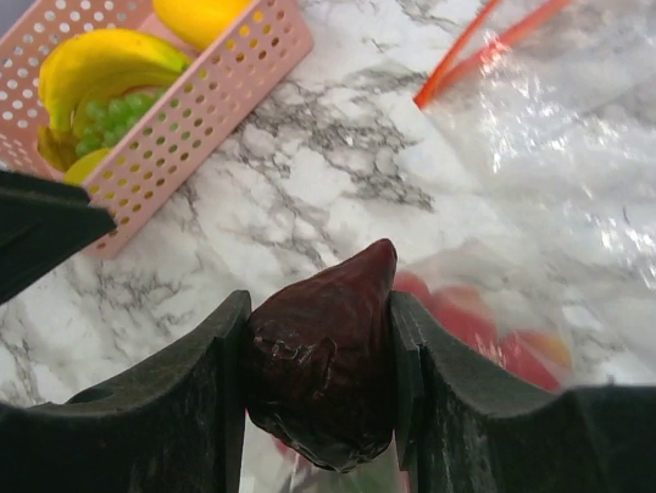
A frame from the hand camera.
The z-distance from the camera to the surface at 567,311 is 11.5 inches.
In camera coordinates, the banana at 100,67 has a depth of 16.7 inches.
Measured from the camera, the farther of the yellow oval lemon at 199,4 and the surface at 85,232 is the yellow oval lemon at 199,4.
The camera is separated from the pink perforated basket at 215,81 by 14.4 inches.
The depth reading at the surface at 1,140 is 18.3 inches.
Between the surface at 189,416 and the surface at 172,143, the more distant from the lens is the surface at 172,143.
